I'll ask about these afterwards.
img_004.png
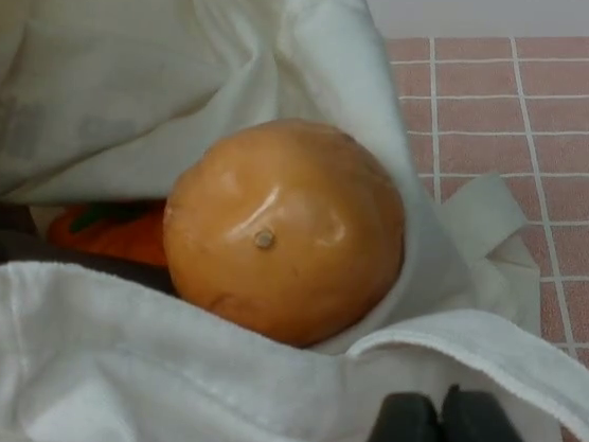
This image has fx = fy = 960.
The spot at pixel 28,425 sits 0.231 meters from the camera.
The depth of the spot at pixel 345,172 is 0.252 meters.
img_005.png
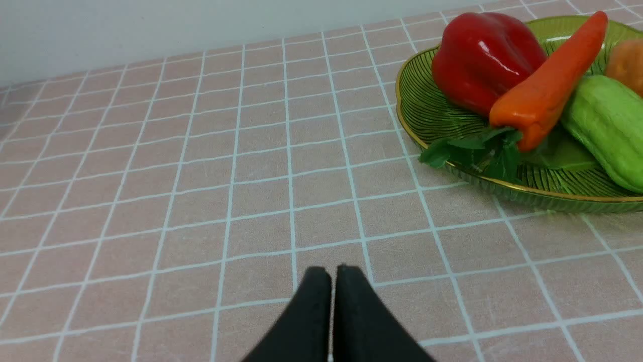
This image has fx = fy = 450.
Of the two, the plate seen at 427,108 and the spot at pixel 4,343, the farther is the plate seen at 427,108.
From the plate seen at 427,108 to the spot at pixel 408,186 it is 0.081 meters.
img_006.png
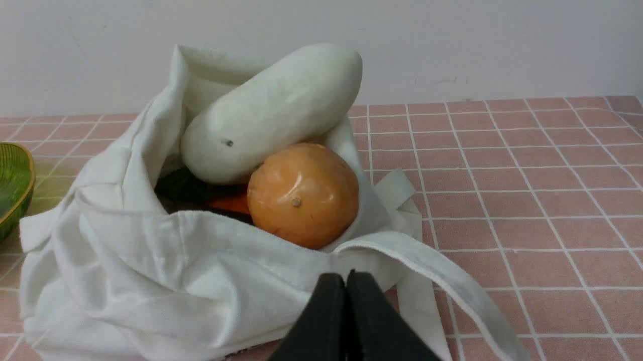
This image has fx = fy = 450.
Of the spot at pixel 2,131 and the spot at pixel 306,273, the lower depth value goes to the spot at pixel 306,273.
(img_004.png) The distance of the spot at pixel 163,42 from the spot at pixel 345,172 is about 0.087 meters.
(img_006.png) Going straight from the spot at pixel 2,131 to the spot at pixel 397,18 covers 0.507 meters.
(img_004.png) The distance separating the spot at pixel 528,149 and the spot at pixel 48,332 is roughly 0.311 meters.
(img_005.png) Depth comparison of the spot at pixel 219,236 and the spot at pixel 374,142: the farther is the spot at pixel 374,142.
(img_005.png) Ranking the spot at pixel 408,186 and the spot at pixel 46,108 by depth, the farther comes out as the spot at pixel 46,108.
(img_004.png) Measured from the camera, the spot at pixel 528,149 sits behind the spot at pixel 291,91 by 0.170 meters.
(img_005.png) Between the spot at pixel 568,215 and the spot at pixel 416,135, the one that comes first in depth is the spot at pixel 568,215.
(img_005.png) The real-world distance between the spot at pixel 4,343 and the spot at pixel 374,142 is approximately 0.285 meters.
